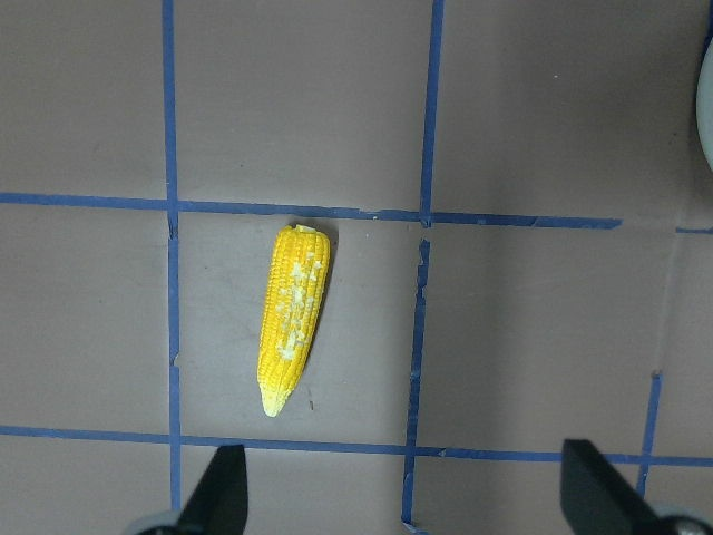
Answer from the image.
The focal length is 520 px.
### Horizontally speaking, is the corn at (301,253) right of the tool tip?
No.

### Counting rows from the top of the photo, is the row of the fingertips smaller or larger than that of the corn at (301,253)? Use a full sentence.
The row number is larger for the fingertips.

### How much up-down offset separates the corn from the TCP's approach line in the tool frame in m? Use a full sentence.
From the hand camera's perspective, the corn is offset from the gripper centerline by 0.038 m up.

